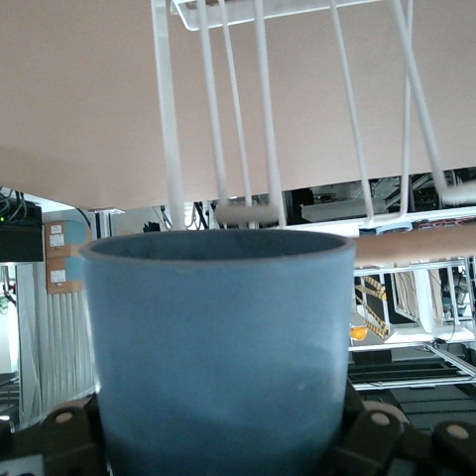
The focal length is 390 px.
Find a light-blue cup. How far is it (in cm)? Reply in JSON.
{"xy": [220, 324], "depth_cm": 8.0}
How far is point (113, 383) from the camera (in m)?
0.092
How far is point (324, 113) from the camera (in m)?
0.449
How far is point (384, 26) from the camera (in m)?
0.291
